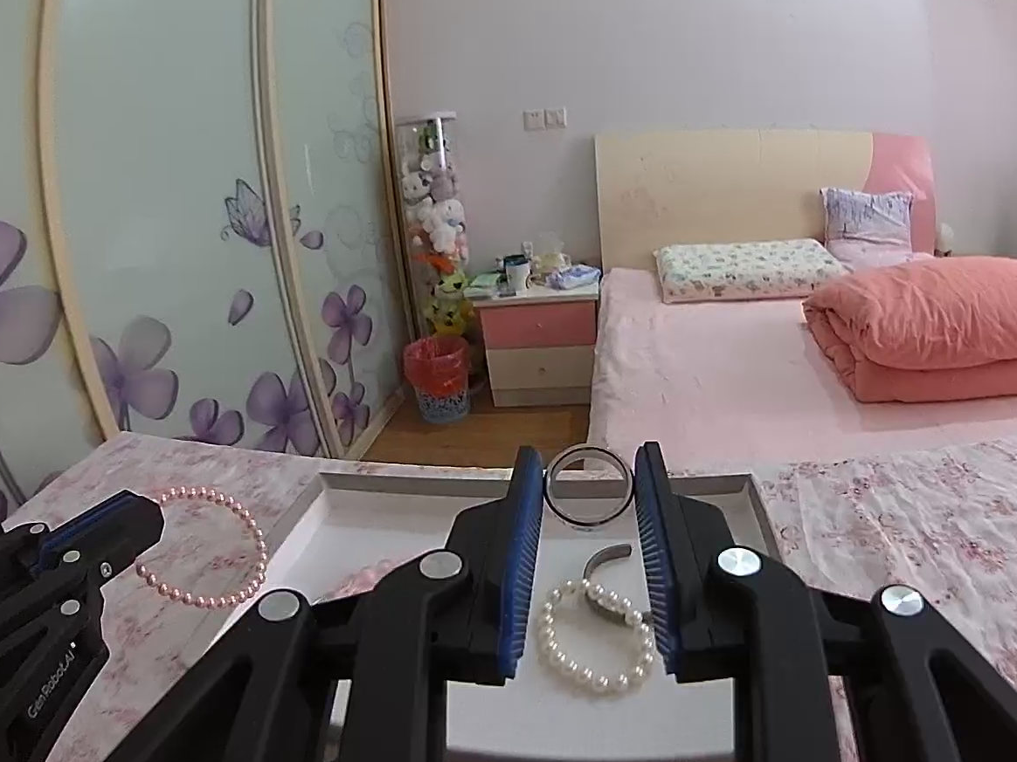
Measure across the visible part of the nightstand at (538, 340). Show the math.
Physical size: about 46.2 cm
Edge pixels: (536, 287), (542, 404)
Size in pixels = sqrt((542 - 536)^2 + (404 - 287)^2) = 117 px
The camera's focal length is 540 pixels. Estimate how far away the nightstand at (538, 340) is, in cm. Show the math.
Depth = focal length * physical size / size in pixels = 540 * 46.2 / 117 = 213.2 cm
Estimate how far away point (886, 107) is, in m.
1.972
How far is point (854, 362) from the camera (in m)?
1.166
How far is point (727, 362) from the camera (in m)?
1.327
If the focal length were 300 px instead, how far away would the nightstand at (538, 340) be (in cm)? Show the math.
Depth = focal length * physical size / size in pixels = 300 * 46.2 / 117 = 118.5 cm
